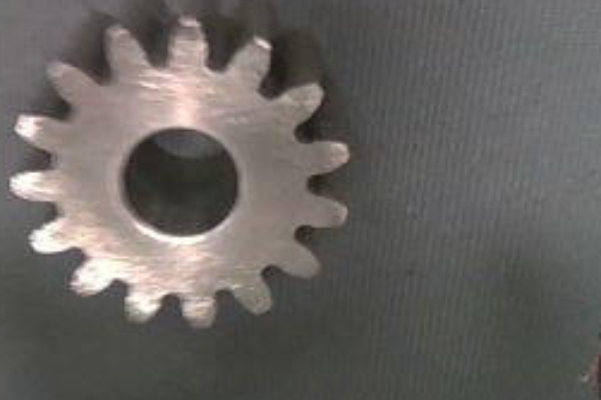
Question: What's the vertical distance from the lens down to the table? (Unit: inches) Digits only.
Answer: 5.0

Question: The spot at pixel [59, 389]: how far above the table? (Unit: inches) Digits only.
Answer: 0.0

